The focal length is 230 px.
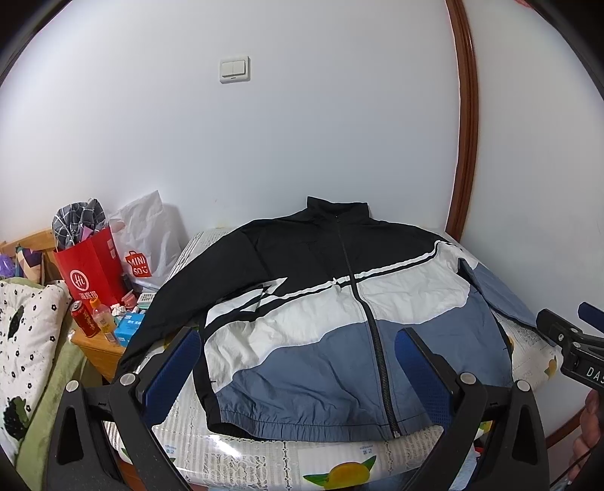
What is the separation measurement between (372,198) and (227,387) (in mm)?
685

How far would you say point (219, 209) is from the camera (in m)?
0.71

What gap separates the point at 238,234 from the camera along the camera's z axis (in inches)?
24.12

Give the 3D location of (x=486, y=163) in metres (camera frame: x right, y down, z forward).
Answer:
(0.655, -0.337, 0.554)

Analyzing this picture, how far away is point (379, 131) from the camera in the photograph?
613 mm

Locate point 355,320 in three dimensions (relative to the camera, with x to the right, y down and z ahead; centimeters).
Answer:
(9.1, 9.7, 35.8)

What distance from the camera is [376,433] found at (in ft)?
0.68

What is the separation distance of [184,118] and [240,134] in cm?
19.5

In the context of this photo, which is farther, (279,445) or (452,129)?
(452,129)

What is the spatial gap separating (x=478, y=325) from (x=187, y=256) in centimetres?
70.5

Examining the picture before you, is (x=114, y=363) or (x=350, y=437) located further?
(x=114, y=363)

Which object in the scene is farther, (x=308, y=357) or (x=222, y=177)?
(x=222, y=177)

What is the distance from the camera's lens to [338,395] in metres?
0.25

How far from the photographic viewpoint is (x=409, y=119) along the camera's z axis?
58.9cm

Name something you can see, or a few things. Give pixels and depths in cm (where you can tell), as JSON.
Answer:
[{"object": "black sleeve", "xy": [159, 302], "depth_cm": 41.7}, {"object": "patterned quilt", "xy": [23, 332]}, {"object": "wooden bedside stand", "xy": [98, 348]}, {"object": "red can", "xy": [84, 317]}, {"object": "fruit-print cover", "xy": [264, 457], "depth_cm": 19.3}, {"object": "white shopping bag", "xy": [147, 234], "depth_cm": 60.1}]

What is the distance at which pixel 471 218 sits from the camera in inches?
27.14

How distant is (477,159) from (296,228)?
28.13 inches

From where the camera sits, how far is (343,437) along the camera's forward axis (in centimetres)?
20.4
